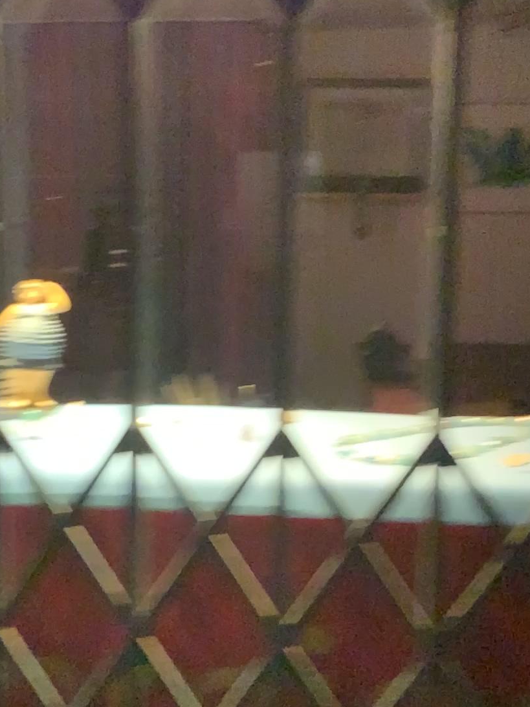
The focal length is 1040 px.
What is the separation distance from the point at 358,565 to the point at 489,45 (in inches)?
152

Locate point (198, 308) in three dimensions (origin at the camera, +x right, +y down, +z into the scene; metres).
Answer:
(-0.28, -0.19, 4.39)

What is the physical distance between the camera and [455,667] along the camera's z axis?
3.64 ft

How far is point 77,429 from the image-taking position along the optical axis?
1257mm

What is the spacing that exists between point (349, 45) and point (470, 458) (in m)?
3.70

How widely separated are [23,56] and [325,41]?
1.34 m

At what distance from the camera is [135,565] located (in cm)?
116

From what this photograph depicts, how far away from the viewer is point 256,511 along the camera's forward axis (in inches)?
44.9

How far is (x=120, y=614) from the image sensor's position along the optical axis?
1144 millimetres

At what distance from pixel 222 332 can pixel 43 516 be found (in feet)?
11.0

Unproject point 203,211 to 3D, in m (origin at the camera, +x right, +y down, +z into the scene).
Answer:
(-0.26, -0.59, 4.29)

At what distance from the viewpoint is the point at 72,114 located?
4.21m

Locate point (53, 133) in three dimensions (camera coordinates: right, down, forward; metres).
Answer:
(-0.88, -0.92, 4.23)

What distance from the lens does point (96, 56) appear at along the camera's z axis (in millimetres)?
4190

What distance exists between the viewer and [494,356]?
373cm

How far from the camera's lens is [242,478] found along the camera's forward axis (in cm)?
115
